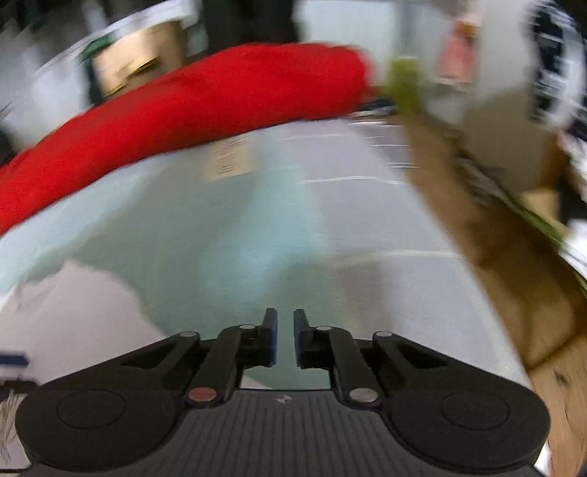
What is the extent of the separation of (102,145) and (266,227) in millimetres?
402

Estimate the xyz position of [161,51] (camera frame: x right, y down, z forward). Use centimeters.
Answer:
(-71.6, -115.9, 112.6)

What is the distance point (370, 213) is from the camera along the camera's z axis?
0.313m

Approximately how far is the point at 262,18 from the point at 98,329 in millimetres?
1580

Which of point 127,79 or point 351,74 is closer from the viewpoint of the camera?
point 351,74

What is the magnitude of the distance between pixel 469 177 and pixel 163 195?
1335mm

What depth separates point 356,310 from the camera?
228 mm

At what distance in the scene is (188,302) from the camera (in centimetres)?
25.1

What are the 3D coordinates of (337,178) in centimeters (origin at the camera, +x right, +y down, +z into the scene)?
(7.0, -10.2, 35.9)

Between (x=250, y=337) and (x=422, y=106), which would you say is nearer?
(x=250, y=337)

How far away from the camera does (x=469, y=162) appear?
103.4 centimetres

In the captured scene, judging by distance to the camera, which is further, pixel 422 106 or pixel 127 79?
pixel 422 106

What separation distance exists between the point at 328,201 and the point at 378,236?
0.256 feet

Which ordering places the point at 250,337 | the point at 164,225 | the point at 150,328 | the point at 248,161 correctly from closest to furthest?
the point at 250,337 < the point at 150,328 < the point at 164,225 < the point at 248,161

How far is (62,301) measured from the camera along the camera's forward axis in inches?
10.12

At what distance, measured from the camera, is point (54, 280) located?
0.278m

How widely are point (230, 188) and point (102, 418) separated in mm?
349

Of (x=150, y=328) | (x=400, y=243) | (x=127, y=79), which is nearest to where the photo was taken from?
(x=150, y=328)

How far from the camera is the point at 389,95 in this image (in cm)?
165.3

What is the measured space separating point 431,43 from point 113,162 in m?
1.835

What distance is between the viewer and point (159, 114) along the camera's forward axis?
0.423m

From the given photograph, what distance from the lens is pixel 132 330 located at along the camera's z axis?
9.03 inches

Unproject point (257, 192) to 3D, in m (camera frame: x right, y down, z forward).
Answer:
(-0.037, -0.080, 0.351)
